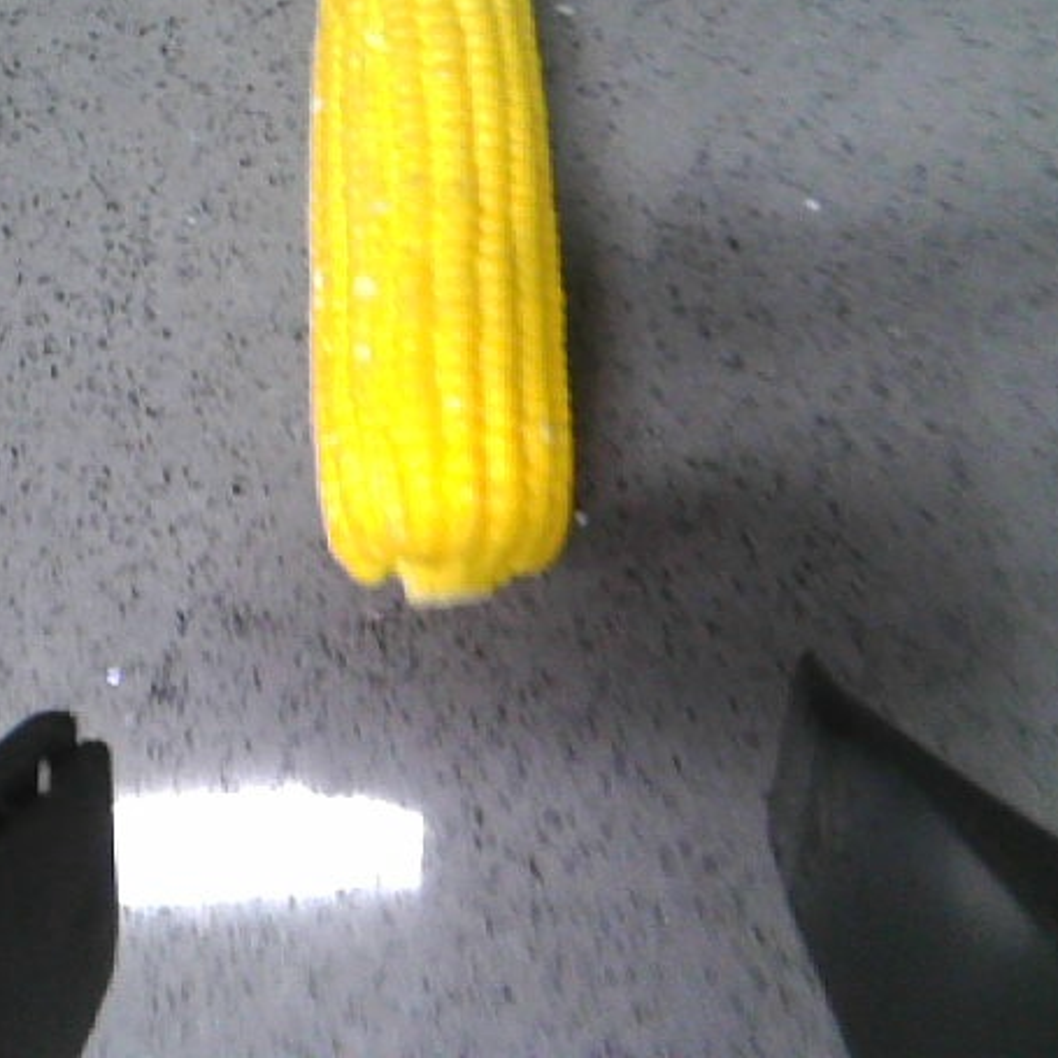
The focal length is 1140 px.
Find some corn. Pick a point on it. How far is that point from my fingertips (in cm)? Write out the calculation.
Where the fingertips would meet: pixel (445, 786), depth ≈ 11.7 cm
Corn: pixel (435, 280), depth ≈ 21.2 cm
Forward = object depth − fingertip depth = 21.2 − 11.7 = 9.5 cm
Right of the fingertips ≈ 0.1 cm
Down from the fingertips ≈ -6.8 cm
Distance = √(forward² + right² + down²) = √(9.5² + 0.1² + (-6.8)²) = 11.7 cm
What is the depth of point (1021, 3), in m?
0.260
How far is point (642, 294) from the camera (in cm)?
25.7
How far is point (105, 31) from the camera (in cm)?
26.7
